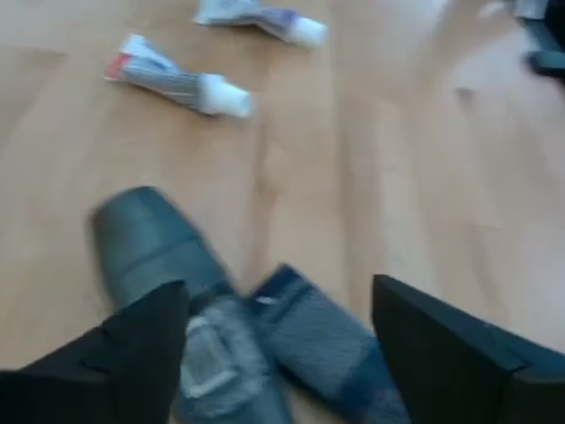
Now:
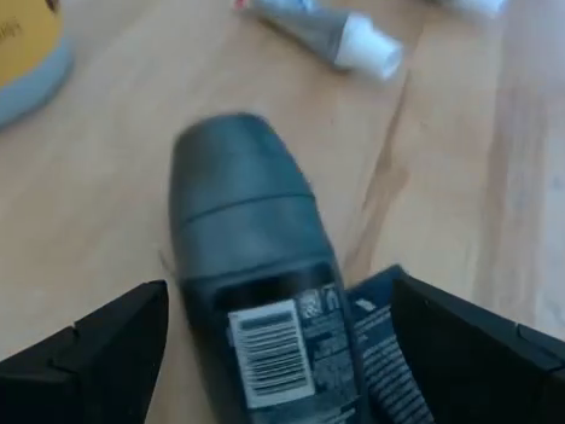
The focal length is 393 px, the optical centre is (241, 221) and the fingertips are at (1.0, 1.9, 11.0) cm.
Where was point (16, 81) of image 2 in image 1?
out of view
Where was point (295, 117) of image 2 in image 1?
[180, 165]
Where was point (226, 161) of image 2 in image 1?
[131, 227]
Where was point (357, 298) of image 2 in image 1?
[258, 297]
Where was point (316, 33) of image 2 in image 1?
[181, 92]
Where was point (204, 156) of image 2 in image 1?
[114, 226]
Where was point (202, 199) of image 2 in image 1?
[122, 257]
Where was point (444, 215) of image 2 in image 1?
[312, 214]
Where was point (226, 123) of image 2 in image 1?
[126, 198]
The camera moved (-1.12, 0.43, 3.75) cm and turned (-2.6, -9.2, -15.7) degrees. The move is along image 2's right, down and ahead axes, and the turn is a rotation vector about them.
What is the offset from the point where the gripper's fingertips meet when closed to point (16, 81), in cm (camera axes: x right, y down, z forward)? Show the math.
Match in image 1: out of view, so can't triangulate
Depth by eye ≈ 14.8 cm
Right of the camera = (x - centre x) * depth / focal length = (16 - 241) * 14.8 / 393 = -8.5 cm
Down from the camera = (y - centre y) * depth / focal length = (81 - 221) * 14.8 / 393 = -5.3 cm
From the fingertips = (right, down, depth) - fingertips = (-8.5, -5.3, 14.8) - (1.0, 1.9, 11.0) = (-9.5, -7.2, 3.8) cm
Would closing now pinch that exact spot? no
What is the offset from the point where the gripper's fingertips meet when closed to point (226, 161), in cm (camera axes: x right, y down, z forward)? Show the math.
Match in image 1: (131, 227)
Lens distortion: small
With the camera's turn undone = (131, 227) rotated by (2.6, 9.2, 15.7) degrees = (201, 189)
Parallax in y = 189 - 161 = 28 px
Pixels from centre = 189 - 221 = -32 px
Depth = (focal length * move down - pixels from centre * move ahead) / parallax = (393 * 0.43 - (-32) * 3.75) / 28 = (168.99 - (-120)) / 28 = 288.99 / 28 = 10.3 cm
Right of the camera = (x - centre x) * depth / focal length = (226 - 241) * 10.3 / 393 = -0.4 cm
Down from the camera = (y - centre y) * depth / focal length = (161 - 221) * 10.3 / 393 = -1.6 cm
From the fingertips = (right, down, depth) - fingertips = (-0.4, -1.6, 10.3) - (1.0, 1.9, 11.0) = (-1.4, -3.5, -0.7) cm
Would closing now pinch that exact spot? no
